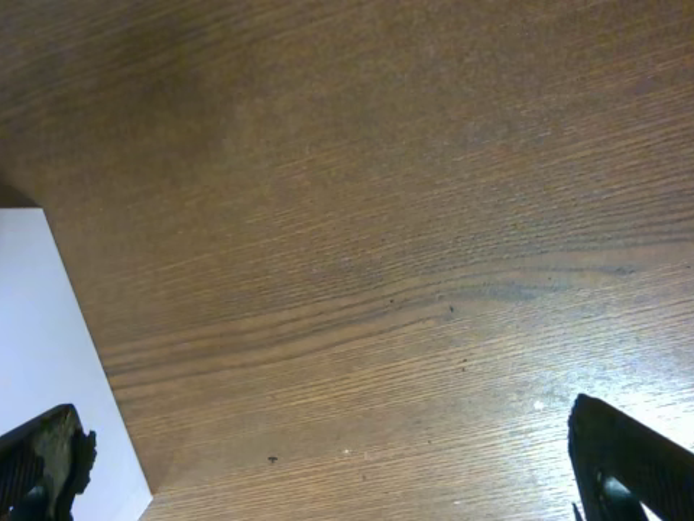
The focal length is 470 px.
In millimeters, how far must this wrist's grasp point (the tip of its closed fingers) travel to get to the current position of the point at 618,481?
55

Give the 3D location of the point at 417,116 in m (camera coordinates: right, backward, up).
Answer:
(0.036, -0.248, 0.075)

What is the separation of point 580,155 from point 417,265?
9.9 centimetres

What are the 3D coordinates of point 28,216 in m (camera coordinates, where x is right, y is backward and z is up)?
(-0.178, -0.246, 0.025)

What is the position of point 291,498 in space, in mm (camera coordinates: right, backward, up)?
(-34, -278, -142)

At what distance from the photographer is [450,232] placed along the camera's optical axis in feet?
0.837

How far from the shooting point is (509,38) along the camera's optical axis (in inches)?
9.54

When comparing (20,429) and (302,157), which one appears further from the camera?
(302,157)

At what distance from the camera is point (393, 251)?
25.7 cm

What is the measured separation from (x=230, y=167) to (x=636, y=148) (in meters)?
0.210

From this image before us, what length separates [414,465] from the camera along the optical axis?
10.74 inches

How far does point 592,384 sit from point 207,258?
0.221 m

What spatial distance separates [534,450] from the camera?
269 millimetres

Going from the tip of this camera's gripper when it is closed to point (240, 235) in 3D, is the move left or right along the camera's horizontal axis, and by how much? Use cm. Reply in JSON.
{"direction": "left", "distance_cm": 5.2}

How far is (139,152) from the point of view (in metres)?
0.255

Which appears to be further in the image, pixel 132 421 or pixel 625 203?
pixel 132 421

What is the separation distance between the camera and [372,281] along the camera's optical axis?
0.260 m

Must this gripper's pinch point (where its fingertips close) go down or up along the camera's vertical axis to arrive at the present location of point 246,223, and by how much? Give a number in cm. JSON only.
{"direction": "up", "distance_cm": 5.5}

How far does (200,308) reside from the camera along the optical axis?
0.265 meters

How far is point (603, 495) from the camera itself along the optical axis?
8.7 centimetres

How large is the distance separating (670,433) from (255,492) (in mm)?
234

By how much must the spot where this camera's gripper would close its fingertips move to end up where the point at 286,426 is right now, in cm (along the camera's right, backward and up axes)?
(-2.7, -17.7, -6.2)

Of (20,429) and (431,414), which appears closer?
(20,429)

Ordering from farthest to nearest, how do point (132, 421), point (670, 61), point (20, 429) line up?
point (132, 421) > point (670, 61) > point (20, 429)

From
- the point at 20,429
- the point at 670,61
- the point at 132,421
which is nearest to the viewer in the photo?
the point at 20,429

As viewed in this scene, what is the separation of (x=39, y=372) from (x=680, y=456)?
0.253 m

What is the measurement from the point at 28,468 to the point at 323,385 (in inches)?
7.98
